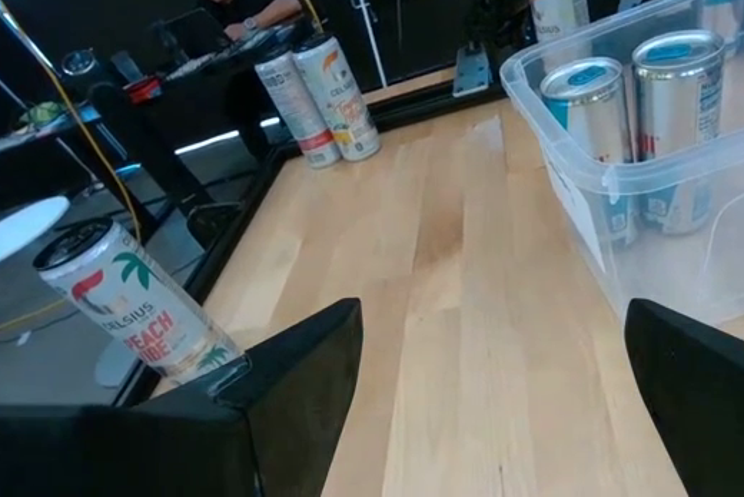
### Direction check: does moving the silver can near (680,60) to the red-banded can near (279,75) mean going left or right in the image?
left

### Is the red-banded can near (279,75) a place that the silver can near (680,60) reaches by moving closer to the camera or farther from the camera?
farther

